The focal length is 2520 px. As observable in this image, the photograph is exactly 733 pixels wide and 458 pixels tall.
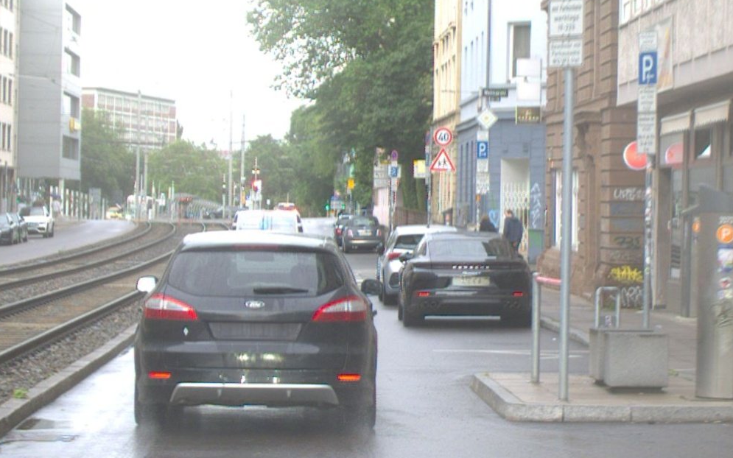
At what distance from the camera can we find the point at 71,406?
20.9 metres

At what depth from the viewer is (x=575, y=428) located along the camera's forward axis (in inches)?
780

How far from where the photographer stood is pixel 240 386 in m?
17.5

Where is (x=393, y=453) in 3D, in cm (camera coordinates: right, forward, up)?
(19, 1758, -156)

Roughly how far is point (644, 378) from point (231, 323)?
16.8 feet

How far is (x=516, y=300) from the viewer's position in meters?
37.2

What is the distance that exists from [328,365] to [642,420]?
3369 mm

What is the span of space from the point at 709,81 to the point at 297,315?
65.2 feet

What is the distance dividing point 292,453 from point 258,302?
1.12 meters

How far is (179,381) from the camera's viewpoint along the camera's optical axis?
694 inches

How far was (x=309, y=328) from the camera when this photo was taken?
692 inches

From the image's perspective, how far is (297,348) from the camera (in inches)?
693

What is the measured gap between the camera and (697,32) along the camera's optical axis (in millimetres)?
37776

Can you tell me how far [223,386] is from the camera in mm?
17541

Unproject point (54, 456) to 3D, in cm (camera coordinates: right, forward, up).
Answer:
(-207, 1671, -150)

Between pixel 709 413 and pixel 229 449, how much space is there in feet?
14.1

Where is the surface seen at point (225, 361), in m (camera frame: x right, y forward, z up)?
(-0.98, 17.55, -0.91)
